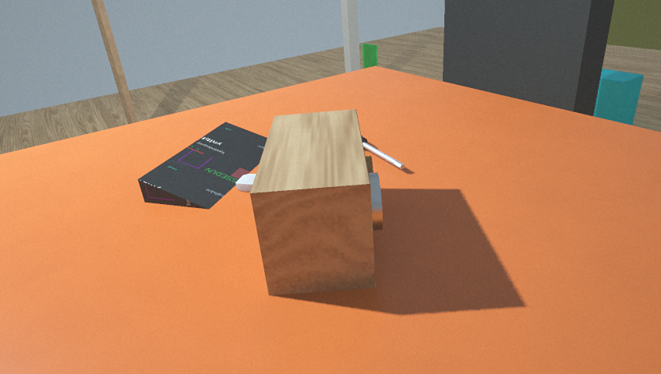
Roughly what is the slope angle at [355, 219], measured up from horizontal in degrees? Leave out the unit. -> 90
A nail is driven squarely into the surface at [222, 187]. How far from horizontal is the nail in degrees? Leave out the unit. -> 71
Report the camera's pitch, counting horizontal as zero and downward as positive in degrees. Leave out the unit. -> 27
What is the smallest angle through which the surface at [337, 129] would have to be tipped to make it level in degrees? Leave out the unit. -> 0
